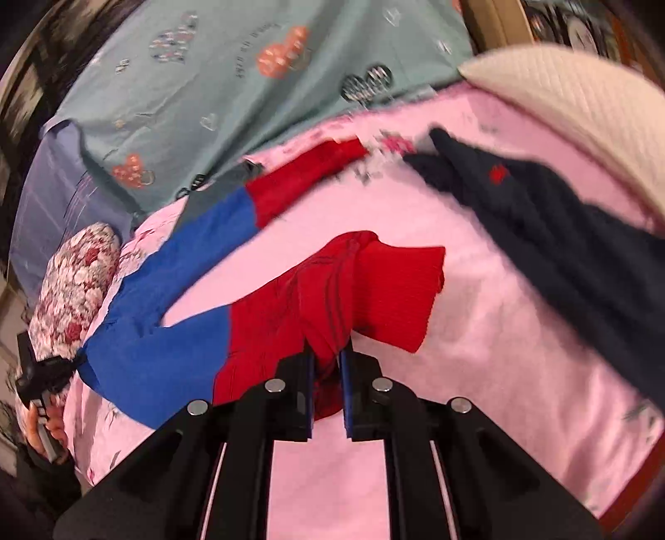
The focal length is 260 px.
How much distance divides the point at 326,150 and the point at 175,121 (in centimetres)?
49.0

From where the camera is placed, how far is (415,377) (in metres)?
0.158

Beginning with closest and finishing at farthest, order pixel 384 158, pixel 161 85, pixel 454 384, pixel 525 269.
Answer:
pixel 454 384 → pixel 525 269 → pixel 384 158 → pixel 161 85

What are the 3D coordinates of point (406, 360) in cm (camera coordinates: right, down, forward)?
(5.5, 6.4, 17.0)

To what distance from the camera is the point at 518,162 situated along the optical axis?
231mm

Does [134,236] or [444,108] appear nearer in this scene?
[444,108]

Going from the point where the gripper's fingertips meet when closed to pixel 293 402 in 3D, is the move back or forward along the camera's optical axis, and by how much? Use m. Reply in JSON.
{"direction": "back", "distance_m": 0.056}

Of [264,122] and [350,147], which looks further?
[264,122]

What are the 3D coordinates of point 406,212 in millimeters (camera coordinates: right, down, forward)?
(90, -69, 284)

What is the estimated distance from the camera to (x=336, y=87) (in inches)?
20.86

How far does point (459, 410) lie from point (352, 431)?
0.109 feet

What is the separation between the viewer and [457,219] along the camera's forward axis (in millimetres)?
248

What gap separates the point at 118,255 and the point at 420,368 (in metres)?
0.982

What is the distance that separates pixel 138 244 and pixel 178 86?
0.510 metres

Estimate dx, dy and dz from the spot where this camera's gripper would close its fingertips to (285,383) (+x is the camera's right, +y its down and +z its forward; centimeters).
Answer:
(-1.5, 0.0, -5.3)

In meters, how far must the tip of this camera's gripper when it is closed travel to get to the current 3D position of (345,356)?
0.033

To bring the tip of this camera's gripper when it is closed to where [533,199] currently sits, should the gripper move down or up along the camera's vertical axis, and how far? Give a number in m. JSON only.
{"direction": "up", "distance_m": 0.112}

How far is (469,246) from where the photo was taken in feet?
0.718

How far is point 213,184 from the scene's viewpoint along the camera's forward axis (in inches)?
21.86

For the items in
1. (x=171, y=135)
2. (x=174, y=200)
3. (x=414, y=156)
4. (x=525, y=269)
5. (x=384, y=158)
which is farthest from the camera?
(x=174, y=200)

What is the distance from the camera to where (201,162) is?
61.9 cm

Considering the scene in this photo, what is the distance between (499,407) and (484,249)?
0.147 metres

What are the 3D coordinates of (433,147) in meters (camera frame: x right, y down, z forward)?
(0.136, -0.162, 0.285)

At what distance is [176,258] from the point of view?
0.416m

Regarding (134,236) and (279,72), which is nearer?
(279,72)

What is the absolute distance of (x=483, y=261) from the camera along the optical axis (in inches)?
7.91

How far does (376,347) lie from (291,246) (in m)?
0.183
